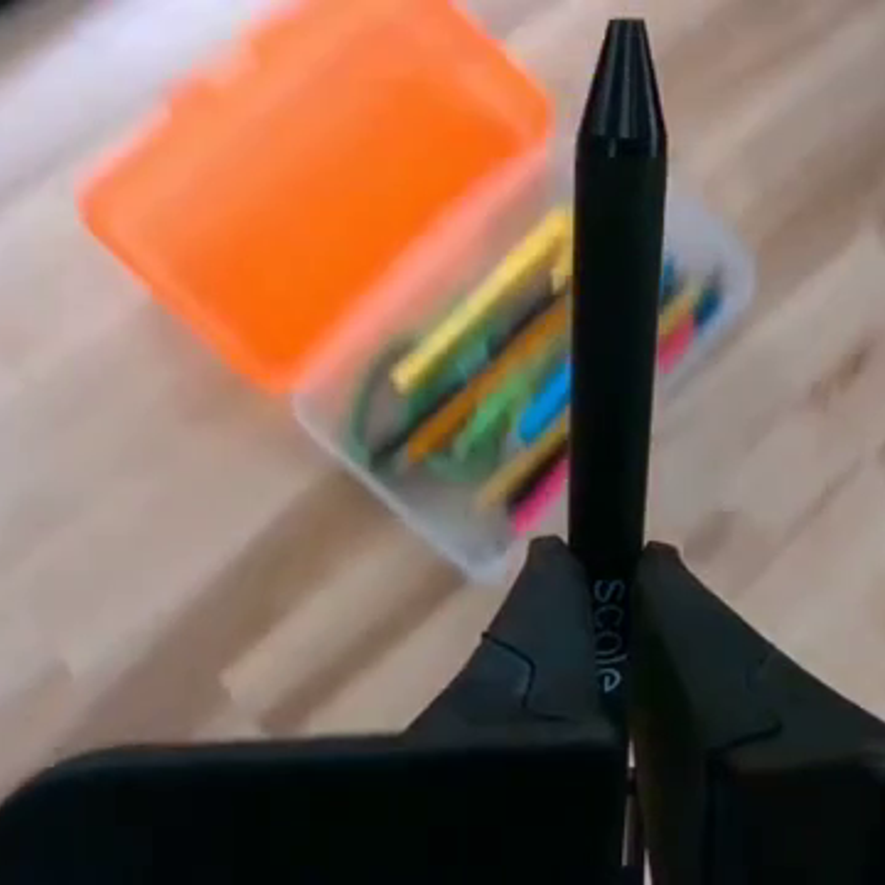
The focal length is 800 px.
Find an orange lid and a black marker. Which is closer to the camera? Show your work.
Orange lid: at (340, 143), depth ~ 42.4 cm
Black marker: at (620, 173), depth ~ 8.1 cm
Depths: 8.1 < 42.4
Closer to the camera: black marker
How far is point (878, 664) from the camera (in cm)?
40.6
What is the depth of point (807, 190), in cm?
46.1
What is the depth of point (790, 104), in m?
0.47
